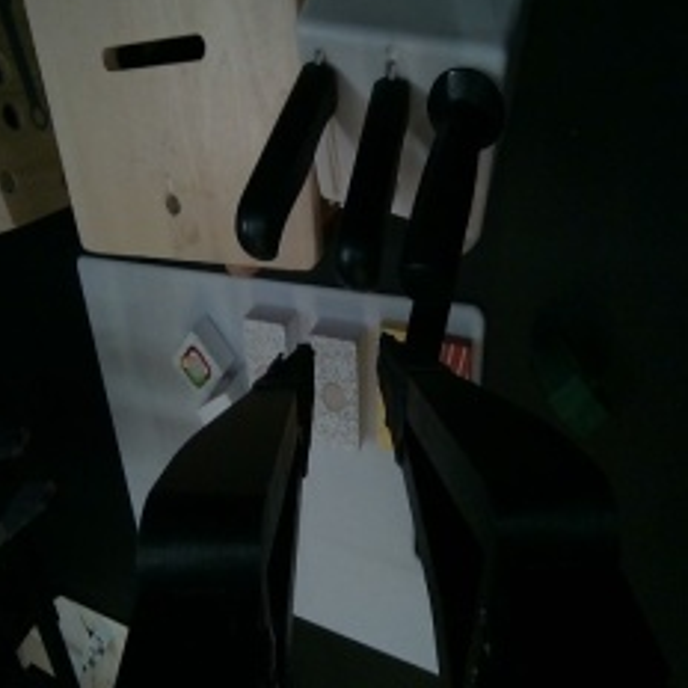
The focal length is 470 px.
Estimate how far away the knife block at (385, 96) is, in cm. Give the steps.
Real size ~ 6.3 cm
Edge pixels: (301, 78), (501, 122)
Size in pixels = sqrt((501 - 301)**2 + (122 - 78)**2) = 205 px
Depth = focal length * real size / size in pixels = 470 * 6.3 / 205 = 14.4 cm
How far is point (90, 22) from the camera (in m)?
0.21
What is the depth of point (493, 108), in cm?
13.4
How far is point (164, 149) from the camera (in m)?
0.22
